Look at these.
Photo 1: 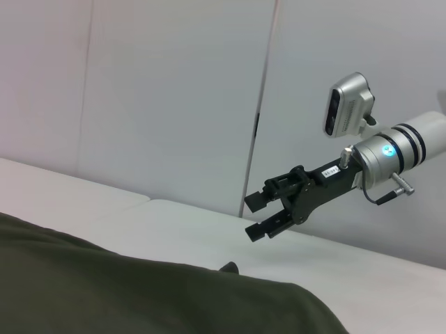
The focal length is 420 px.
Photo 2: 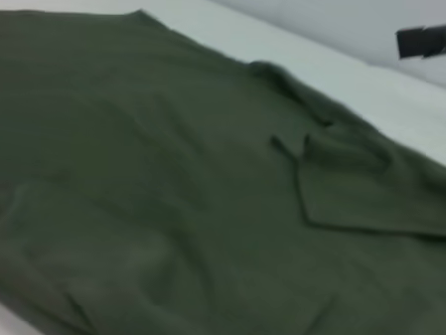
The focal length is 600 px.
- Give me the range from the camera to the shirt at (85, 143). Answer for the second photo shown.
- Approximately 440 mm.
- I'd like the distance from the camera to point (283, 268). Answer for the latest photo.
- Around 350 mm.
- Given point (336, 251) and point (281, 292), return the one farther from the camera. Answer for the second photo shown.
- I think point (336, 251).
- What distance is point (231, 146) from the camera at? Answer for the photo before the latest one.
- Looks like 823 mm.
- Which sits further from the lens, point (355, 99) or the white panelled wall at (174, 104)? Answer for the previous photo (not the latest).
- Farther: the white panelled wall at (174, 104)
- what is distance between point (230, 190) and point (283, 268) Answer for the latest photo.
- Estimated: 89 mm.
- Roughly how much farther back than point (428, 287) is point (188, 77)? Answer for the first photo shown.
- Roughly 224 mm.
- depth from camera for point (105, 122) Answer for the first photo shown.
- Looks like 905 mm.
